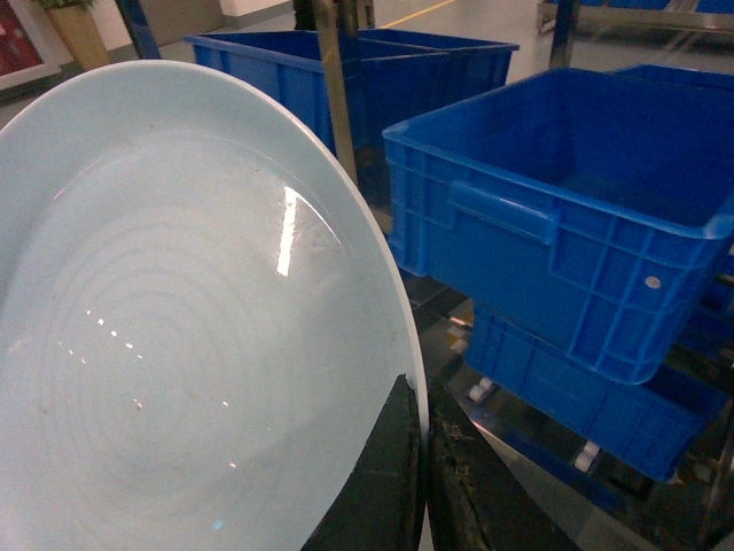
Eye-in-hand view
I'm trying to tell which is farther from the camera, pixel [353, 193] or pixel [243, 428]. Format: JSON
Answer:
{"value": "pixel [243, 428]"}
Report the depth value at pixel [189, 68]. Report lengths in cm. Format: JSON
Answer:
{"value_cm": 11.1}
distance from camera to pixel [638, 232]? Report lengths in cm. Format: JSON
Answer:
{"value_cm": 34.4}
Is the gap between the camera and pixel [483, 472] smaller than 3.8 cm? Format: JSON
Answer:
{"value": false}
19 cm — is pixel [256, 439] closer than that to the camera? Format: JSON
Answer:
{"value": true}
